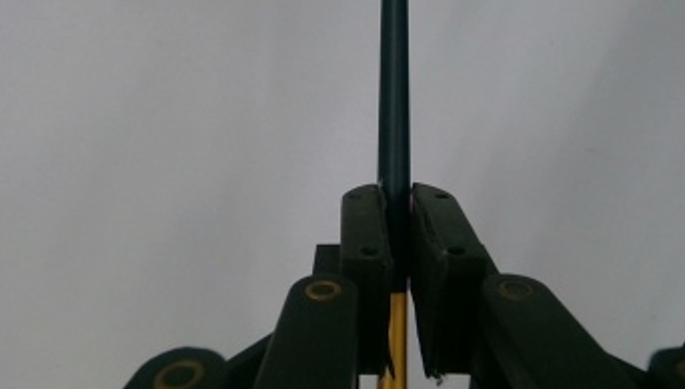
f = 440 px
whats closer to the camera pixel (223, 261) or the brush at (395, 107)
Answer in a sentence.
It's the brush at (395, 107).

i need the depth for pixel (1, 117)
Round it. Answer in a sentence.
It's 23 centimetres away.

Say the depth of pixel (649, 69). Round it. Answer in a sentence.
Pixel (649, 69) sits about 19 centimetres away.

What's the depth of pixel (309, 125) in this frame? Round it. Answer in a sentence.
Pixel (309, 125) sits about 21 centimetres away.

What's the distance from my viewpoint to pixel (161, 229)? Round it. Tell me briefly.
About 22 centimetres.

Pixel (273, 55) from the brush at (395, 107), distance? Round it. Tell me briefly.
About 14 centimetres.

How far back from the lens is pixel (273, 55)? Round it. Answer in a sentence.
It's 21 centimetres away.

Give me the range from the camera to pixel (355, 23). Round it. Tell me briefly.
Roughly 21 centimetres from the viewpoint.

